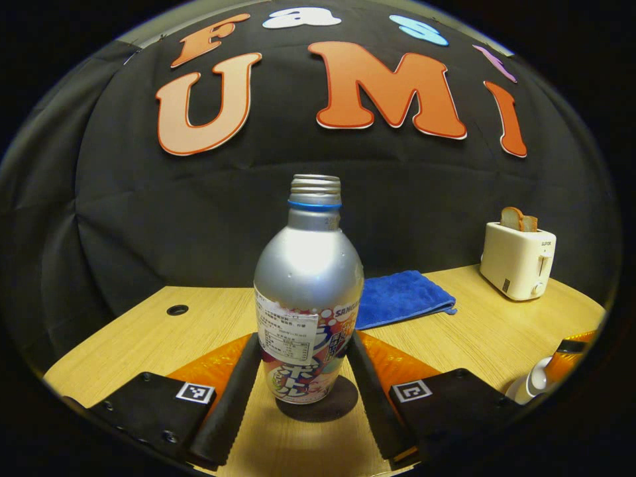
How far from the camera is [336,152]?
0.403 m

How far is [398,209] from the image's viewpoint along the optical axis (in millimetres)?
439

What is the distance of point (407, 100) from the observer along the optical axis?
35.6cm

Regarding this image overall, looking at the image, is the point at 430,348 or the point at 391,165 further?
the point at 391,165

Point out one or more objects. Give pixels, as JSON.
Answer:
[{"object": "upright silver metal water bottle", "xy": [308, 291]}]

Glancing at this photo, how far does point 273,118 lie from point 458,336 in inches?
22.74

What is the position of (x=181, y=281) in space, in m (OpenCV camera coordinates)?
(-0.363, 0.130, 0.470)

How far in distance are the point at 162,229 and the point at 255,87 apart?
448 millimetres

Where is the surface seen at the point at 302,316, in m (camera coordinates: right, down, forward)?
(-0.006, 0.039, 0.087)

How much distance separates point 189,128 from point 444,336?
2.269 ft

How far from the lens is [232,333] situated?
0.308 metres

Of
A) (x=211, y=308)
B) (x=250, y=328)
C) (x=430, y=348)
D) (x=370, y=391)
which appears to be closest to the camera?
(x=370, y=391)

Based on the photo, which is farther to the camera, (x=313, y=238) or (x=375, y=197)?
(x=375, y=197)

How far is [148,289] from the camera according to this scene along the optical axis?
0.457 metres

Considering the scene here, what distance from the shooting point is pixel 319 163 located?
1.341ft

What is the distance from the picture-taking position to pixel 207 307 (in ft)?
1.285

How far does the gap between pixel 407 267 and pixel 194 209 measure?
0.533 metres

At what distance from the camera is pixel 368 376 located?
0.082m
